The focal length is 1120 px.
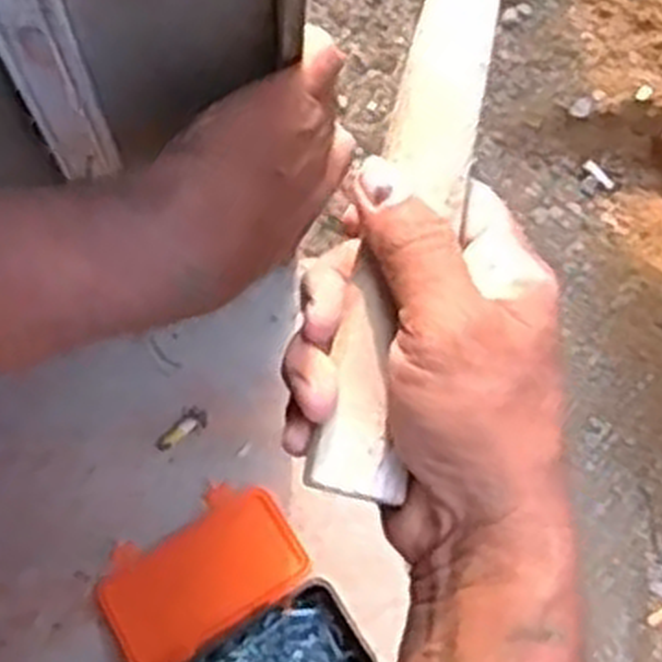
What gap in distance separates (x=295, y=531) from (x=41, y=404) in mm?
208

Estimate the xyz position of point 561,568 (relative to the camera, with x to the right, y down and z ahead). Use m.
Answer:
(0.072, 0.074, 0.352)

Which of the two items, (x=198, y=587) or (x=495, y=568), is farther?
(x=198, y=587)

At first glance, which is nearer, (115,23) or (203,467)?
(115,23)

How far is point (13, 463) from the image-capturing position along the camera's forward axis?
2.637ft

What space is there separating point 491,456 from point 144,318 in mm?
174

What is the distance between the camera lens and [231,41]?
51.2cm

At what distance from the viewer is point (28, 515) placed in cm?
80.5

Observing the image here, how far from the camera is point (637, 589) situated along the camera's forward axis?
0.84m

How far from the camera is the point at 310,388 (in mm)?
377

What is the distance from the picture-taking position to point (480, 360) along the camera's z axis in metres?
0.35

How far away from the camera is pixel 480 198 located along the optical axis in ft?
1.33

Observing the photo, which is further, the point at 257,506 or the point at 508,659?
the point at 257,506

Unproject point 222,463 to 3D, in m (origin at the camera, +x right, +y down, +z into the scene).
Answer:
(-0.081, 0.099, 0.831)

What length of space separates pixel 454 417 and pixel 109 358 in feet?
1.68

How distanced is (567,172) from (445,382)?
61.8 cm

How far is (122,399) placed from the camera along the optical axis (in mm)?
822

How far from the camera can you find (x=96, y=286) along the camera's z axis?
0.43 meters

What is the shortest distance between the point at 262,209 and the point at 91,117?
109mm

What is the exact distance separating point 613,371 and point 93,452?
396 mm

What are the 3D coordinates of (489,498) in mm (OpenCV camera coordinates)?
(50, 53, 355)

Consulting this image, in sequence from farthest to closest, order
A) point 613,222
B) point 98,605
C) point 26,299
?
point 613,222 → point 98,605 → point 26,299

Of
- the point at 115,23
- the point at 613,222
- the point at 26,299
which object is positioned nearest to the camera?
the point at 26,299
